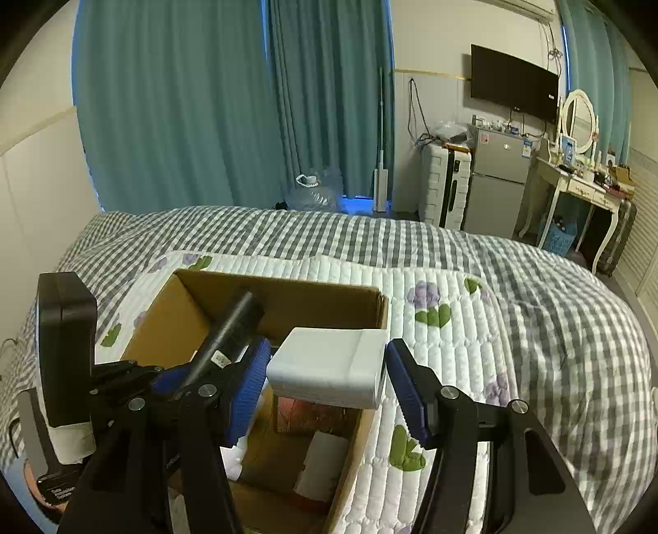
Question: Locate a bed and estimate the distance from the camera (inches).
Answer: (513, 296), 10.3 in

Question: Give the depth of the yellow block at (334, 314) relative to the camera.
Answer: not in frame

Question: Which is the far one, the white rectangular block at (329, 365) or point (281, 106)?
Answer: point (281, 106)

